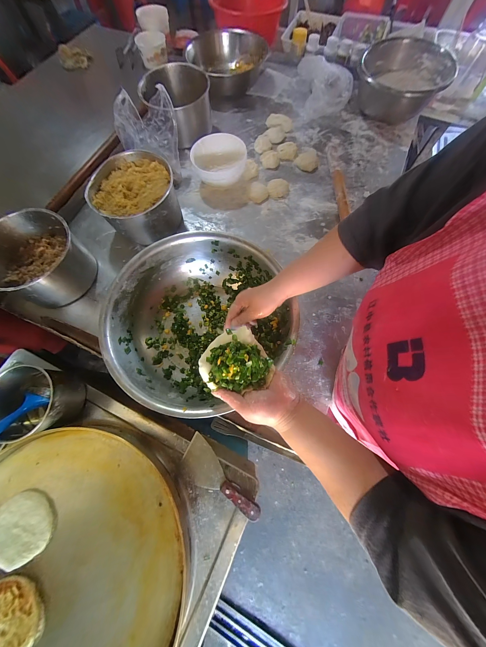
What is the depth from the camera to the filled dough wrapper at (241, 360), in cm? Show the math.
Edge pixels: (198, 366), (274, 366)
True size parallel to the image plane ≈ 11.6 cm
Size in the image = 274 - 198 = 76 px
Focal length ≈ 220 px
Depth = focal length * true size / size in the image = 220 * 11.6 / 76 = 33.6 cm
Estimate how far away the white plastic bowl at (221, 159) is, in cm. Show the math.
Edge pixels: (189, 158), (247, 158)
True size parallel to the image plane ≈ 17.3 cm
Size in the image = 247 - 189 = 58 px
Depth = focal length * true size / size in the image = 220 * 17.3 / 58 = 65.6 cm
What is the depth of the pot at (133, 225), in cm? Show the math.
Edge pixels: (84, 197), (177, 197)
True size parallel to the image plane ≈ 25.3 cm
Size in the image = 177 - 84 = 93 px
Depth = focal length * true size / size in the image = 220 * 25.3 / 93 = 59.8 cm
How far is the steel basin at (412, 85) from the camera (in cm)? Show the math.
Edge pixels: (358, 74), (457, 74)
True size parallel to the image plane ≈ 33.4 cm
Size in the image = 457 - 358 = 99 px
Depth = focal length * true size / size in the image = 220 * 33.4 / 99 = 74.2 cm
